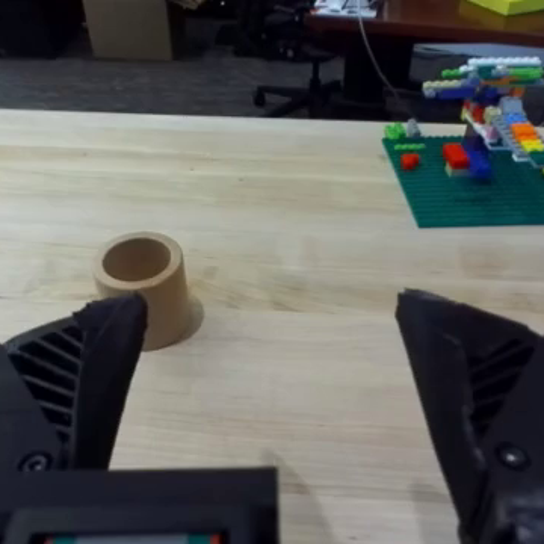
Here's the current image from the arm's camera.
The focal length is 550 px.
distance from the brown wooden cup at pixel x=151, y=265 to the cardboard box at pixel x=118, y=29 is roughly 259cm
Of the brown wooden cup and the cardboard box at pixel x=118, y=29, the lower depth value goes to the brown wooden cup.
